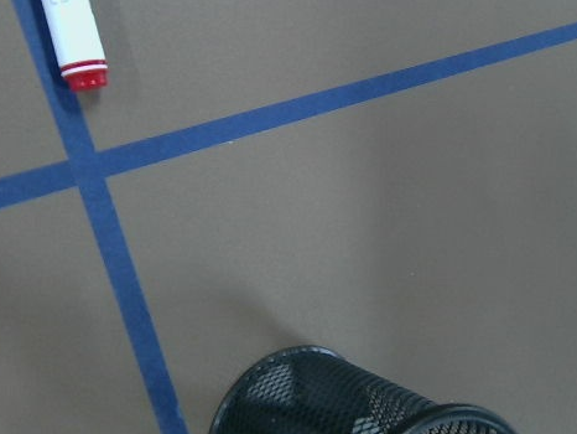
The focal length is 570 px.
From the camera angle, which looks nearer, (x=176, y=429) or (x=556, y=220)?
(x=176, y=429)

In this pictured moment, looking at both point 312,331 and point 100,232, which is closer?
point 100,232

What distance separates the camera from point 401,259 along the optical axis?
28.5 cm

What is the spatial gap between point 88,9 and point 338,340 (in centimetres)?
17.5

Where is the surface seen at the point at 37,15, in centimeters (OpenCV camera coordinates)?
(-8.9, -7.1, 20.4)

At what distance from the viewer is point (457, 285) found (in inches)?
11.96

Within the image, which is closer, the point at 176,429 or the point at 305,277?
the point at 176,429

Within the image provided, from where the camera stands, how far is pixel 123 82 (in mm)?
219

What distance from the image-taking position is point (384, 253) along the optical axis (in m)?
0.280

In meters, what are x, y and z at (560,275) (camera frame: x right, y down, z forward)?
(0.167, 0.036, 0.344)

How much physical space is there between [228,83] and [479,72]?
5.84 inches

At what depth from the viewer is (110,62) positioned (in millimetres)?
217

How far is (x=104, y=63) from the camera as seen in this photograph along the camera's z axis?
0.205 metres

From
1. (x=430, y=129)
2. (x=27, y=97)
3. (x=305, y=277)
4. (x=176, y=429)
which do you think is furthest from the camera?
(x=430, y=129)

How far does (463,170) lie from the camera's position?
30.3 centimetres

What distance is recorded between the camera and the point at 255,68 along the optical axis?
24.4 cm

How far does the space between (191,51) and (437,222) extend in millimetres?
151

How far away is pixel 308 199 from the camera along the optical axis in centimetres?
25.9

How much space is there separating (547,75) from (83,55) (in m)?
0.264

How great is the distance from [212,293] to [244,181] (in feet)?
0.158

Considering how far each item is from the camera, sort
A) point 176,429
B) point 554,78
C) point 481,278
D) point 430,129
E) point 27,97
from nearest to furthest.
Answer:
point 27,97 < point 176,429 < point 430,129 < point 481,278 < point 554,78

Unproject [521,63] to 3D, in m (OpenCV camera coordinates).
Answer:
(0.135, -0.089, 0.322)

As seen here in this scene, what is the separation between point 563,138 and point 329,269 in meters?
0.183
